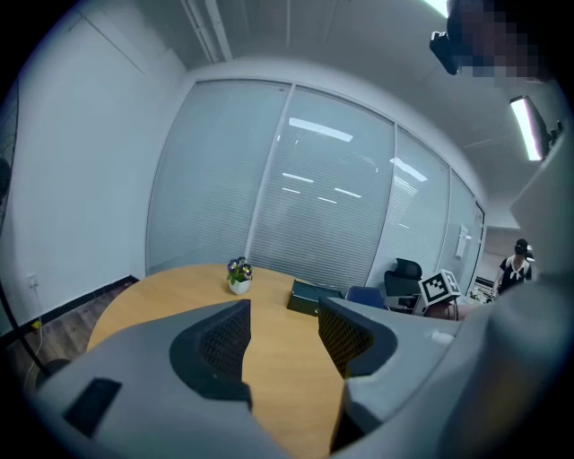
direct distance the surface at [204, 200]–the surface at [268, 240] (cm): 64
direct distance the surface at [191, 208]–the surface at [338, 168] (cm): 128
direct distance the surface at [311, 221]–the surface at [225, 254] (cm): 75
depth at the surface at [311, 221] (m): 1.05
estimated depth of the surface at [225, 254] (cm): 105
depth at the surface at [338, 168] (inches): 40
